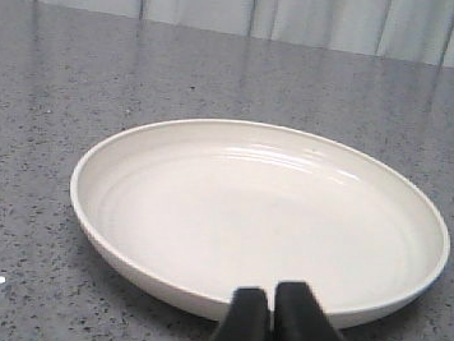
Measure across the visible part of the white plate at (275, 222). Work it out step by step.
Actual size: about 18.6 cm
Opposite edges: (74, 209), (449, 235)
Size in the image = sqrt((449 - 74)^2 + (235 - 209)^2) = 376 px
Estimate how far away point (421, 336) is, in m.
0.29
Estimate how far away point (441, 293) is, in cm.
32.9
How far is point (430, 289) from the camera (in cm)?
33.1
